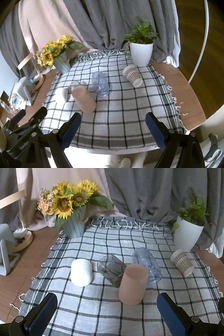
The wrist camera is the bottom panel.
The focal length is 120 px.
**Please tell me whether the patterned paper cup at (182,262) or the pink cup at (132,286) is farther from the camera.**
The patterned paper cup.

**Determine the physical width of the white cup at (81,272). I need it in inches.**
About 2.6 inches.

**For the sunflower vase at (74,223) and the checked cloth at (100,314), which is farther from the camera?**
The sunflower vase.

**What depth does the camera see the white potted plant at (187,234) at? I need it in inches.**
About 17.6 inches.

